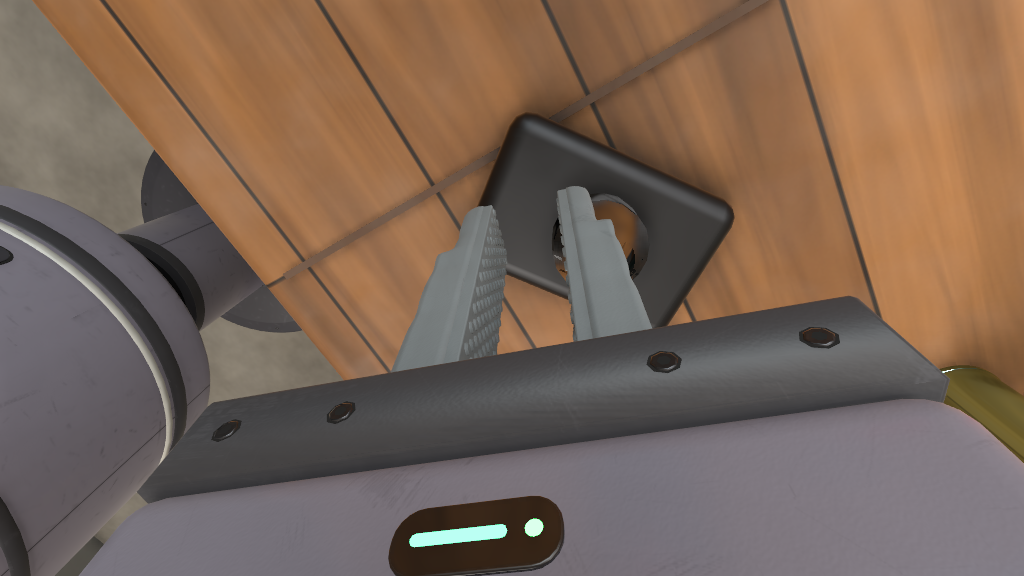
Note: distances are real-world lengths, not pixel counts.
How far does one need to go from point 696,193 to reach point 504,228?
93 millimetres

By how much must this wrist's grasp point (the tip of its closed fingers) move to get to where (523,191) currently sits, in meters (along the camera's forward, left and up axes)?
(0.041, 0.002, 0.022)

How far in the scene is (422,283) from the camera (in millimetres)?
272

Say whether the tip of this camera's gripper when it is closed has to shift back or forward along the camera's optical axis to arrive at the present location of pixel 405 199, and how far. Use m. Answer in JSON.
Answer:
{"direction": "forward", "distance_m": 0.069}

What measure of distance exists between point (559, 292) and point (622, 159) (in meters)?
0.073

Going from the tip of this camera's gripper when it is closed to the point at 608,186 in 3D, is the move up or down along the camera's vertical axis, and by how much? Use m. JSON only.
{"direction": "up", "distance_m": 0.023}

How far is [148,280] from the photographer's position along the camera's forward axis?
1.459ft

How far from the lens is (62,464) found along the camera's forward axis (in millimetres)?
347

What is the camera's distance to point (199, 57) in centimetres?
23.0

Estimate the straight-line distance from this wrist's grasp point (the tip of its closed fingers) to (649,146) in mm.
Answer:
91

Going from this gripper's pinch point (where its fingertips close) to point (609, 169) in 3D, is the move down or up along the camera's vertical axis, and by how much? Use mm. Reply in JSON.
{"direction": "up", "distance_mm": 31}

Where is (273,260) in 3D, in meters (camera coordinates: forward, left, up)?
(0.272, 0.138, 0.016)

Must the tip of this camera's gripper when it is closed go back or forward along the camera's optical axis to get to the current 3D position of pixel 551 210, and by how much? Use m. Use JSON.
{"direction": "forward", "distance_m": 0.044}

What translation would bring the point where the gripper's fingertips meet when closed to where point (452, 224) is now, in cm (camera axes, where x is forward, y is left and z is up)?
(7.3, 4.0, 1.0)

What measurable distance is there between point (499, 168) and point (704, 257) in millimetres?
110

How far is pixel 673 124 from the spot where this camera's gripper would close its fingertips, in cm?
10.1

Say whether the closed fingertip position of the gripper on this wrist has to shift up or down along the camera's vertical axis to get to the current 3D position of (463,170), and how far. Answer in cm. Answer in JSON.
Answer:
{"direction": "up", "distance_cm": 3.6}

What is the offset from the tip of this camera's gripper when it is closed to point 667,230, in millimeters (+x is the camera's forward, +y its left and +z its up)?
(44, -68, 4)

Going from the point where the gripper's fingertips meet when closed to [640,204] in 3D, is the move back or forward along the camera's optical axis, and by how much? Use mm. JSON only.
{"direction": "forward", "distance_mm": 40}

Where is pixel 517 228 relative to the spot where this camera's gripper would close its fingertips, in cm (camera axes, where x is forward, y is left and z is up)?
(4.9, 0.5, 0.5)
